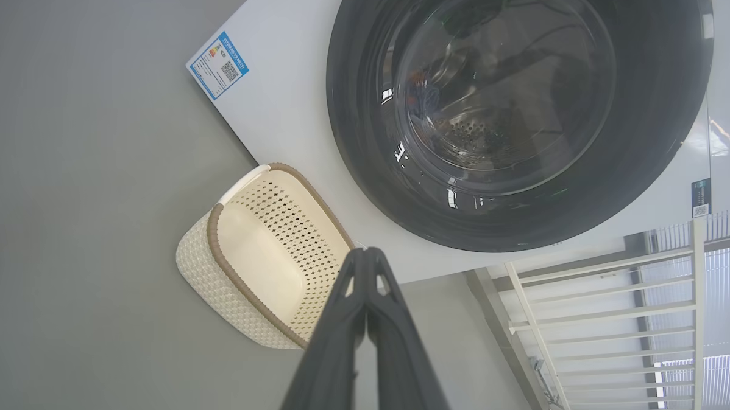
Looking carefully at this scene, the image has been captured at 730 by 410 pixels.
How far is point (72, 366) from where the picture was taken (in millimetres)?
301

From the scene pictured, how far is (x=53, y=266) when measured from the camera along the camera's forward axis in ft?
1.033

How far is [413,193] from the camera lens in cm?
47.0

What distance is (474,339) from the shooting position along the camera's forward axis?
1397 millimetres

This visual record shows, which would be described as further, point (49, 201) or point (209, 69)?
point (209, 69)

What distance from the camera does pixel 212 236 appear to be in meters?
0.341

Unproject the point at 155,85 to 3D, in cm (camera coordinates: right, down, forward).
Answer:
(-32.9, -18.9, 47.2)

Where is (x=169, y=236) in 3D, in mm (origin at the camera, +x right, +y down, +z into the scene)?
(-275, 45, 425)

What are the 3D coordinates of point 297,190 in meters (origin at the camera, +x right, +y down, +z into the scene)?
(-0.115, -0.025, 0.515)

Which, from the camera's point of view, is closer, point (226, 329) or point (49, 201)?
point (49, 201)

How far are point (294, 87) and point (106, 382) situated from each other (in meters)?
0.440

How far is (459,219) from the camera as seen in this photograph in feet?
1.538

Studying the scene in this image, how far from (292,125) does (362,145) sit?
0.137 m

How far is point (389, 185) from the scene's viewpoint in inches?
18.61

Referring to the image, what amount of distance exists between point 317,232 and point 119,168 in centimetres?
30.3

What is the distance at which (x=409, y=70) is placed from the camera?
16.93 inches

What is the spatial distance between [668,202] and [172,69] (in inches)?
31.08

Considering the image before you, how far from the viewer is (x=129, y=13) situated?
0.467m

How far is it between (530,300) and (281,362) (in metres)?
1.565

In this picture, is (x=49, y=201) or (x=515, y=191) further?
(x=515, y=191)

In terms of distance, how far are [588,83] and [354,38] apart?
303 mm
